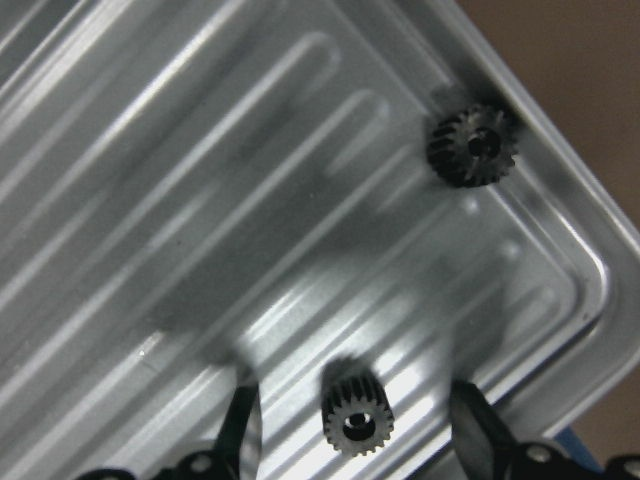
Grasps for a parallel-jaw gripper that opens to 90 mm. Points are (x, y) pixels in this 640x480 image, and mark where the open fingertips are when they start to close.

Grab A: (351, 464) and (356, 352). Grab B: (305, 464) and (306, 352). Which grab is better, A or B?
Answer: A

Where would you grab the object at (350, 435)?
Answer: [[287, 425], [424, 394]]

